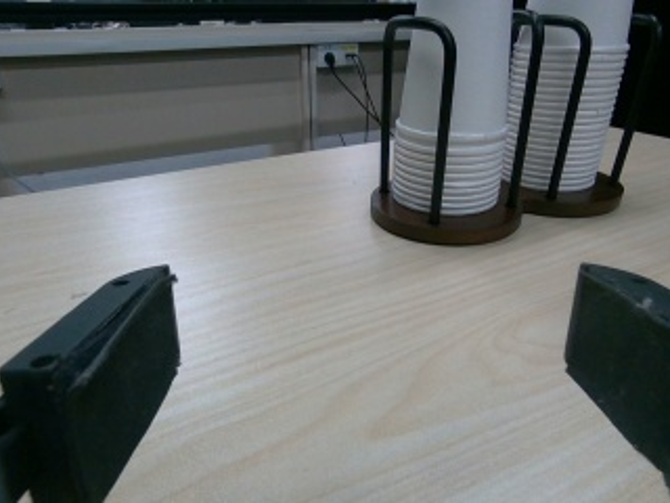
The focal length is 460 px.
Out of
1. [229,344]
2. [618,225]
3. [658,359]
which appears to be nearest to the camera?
[658,359]

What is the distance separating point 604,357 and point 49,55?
1.555 meters

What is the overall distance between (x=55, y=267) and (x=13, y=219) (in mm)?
102

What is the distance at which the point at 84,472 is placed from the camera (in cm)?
6.1

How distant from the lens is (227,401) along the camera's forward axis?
0.571 ft

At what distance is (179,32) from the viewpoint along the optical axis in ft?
4.403

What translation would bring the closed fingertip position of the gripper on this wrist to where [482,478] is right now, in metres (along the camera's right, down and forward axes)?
(0.037, 0.065, 0.031)

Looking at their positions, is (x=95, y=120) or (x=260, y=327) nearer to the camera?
(x=260, y=327)

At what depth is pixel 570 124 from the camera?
299mm

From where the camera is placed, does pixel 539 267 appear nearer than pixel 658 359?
No

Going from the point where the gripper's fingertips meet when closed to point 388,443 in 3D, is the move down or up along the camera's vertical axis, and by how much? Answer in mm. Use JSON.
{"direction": "down", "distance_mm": 58}

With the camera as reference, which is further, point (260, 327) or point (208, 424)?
point (260, 327)

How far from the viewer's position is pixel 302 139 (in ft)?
5.519

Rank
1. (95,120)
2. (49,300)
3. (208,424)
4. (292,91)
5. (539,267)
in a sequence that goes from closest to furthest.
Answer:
(208,424) < (49,300) < (539,267) < (95,120) < (292,91)

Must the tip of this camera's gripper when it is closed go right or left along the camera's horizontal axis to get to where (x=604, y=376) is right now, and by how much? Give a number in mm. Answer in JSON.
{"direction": "right", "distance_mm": 37}

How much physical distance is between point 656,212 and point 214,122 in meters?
1.415

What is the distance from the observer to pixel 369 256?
27.6 cm

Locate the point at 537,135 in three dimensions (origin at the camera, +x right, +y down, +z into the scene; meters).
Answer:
(0.145, -0.084, 0.324)

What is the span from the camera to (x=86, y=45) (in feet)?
4.106

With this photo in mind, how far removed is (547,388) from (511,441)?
3.4 cm

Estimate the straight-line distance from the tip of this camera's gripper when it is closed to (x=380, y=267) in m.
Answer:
0.151

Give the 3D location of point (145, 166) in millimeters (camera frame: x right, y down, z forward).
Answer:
(-624, -279, 1495)

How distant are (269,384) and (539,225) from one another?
226 mm

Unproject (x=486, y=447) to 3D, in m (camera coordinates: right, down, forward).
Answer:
(0.052, 0.067, 0.155)

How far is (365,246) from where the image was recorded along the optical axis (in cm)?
28.7

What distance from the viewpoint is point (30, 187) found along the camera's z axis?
4.537ft

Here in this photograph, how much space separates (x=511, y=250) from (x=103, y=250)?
0.840 ft
